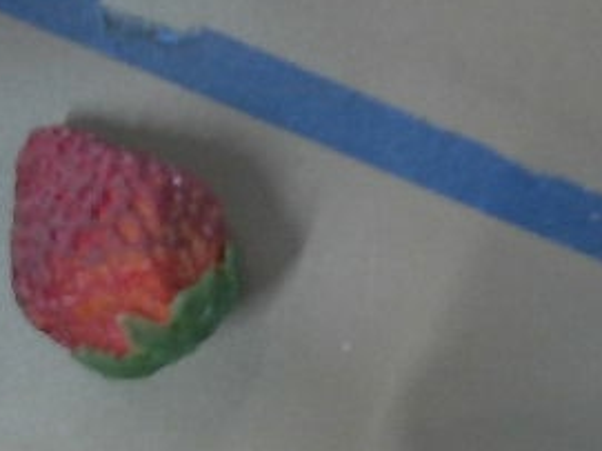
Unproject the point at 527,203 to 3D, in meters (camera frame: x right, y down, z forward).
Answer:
(0.035, -0.003, 0.161)

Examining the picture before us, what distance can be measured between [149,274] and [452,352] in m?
0.055

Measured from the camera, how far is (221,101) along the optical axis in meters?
0.161

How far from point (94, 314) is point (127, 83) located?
1.55 inches

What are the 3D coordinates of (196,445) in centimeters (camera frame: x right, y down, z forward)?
(-1.8, 3.8, 17.8)

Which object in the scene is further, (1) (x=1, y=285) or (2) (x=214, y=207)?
(1) (x=1, y=285)

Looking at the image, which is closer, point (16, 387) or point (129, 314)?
point (129, 314)

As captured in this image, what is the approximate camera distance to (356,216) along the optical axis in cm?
16.4

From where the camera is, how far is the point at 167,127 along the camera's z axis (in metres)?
0.163

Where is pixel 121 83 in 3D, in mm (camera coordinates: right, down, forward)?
(-28, -22, 162)

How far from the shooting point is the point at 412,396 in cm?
17.2

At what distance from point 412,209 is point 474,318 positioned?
0.021 m

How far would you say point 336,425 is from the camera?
0.572 feet

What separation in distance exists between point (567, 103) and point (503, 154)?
12 mm

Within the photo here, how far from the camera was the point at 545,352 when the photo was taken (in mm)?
167

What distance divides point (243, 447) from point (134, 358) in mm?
39

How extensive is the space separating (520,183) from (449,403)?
39 millimetres

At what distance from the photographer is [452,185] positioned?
0.528 feet

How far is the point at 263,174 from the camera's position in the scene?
16.4cm

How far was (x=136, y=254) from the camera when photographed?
0.463 ft
